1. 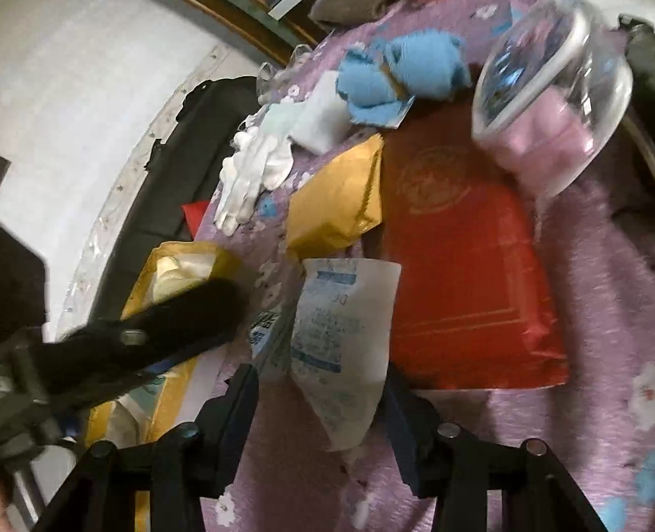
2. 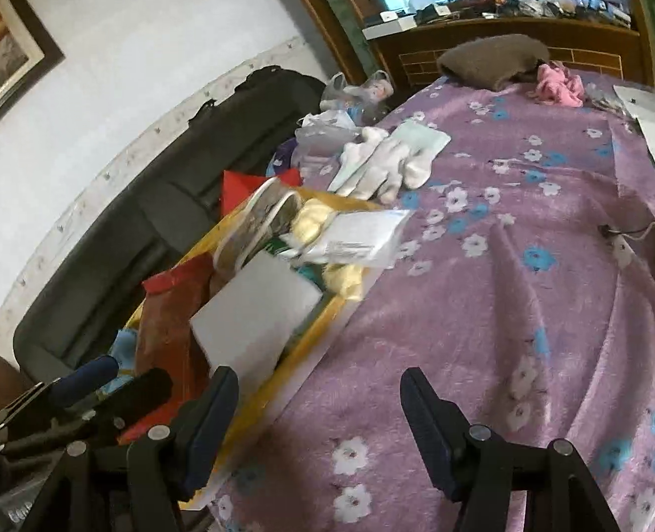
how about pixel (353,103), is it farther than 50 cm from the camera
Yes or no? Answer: Yes
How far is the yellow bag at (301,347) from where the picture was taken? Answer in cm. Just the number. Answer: 18.2
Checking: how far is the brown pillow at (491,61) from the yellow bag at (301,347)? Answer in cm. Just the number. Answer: 55.6
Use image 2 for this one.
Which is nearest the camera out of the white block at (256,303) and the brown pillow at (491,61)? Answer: white block
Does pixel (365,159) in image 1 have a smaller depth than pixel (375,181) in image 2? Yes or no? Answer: Yes
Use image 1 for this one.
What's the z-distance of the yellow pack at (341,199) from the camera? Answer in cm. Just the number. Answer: 15.1
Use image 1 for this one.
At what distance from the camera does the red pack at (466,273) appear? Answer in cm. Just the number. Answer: 9.6
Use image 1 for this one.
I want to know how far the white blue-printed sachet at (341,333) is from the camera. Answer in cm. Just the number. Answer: 10.8
